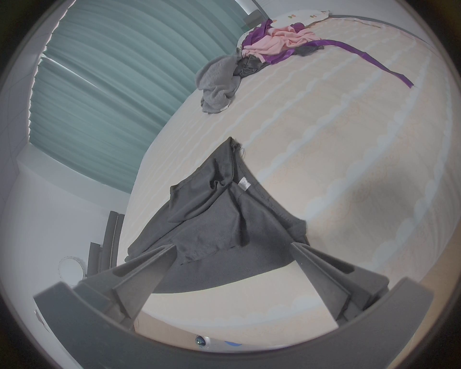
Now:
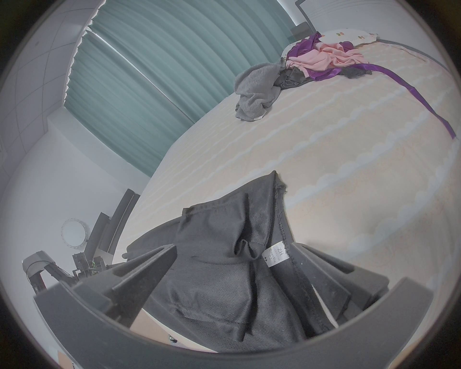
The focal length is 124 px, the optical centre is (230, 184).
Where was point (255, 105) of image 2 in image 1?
[219, 97]
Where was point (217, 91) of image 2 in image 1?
[179, 91]
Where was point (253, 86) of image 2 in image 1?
[214, 80]
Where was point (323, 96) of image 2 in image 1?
[280, 76]
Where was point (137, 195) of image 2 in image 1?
[122, 215]
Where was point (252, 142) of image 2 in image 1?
[223, 130]
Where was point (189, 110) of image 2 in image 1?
[154, 116]
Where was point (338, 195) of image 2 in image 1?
[307, 155]
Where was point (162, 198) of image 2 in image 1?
[149, 207]
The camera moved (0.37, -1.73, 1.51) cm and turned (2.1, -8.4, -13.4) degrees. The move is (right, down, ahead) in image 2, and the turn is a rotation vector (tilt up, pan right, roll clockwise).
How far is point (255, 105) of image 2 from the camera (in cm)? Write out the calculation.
In image 1: (219, 97)
Lens distortion: too large to triangulate
Depth ≈ 28.0 cm
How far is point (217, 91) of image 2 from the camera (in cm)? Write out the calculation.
In image 1: (179, 91)
Lens distortion: too large to triangulate
Depth ≈ 123.9 cm
